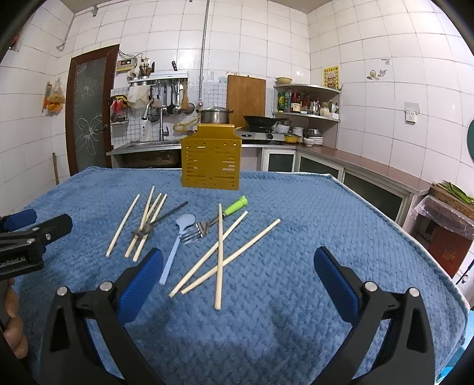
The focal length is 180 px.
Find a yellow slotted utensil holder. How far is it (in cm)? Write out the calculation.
Pixel: (210, 161)
Endpoints: (181, 155), (240, 157)
Apparent size = sqrt((240 - 181)^2 + (157 - 155)^2) = 59 px
Real size ≈ 14.9 cm
Depth = focal length * real size / apparent size = 180 * 14.9 / 59 = 45.5 cm
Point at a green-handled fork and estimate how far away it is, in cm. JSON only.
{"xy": [235, 205], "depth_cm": 36.4}
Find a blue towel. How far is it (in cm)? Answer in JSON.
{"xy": [326, 221], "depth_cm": 33.6}
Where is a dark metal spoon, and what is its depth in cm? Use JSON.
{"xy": [161, 217], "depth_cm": 31.0}
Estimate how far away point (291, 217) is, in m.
0.352
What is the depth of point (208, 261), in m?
0.229
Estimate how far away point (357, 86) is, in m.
1.234
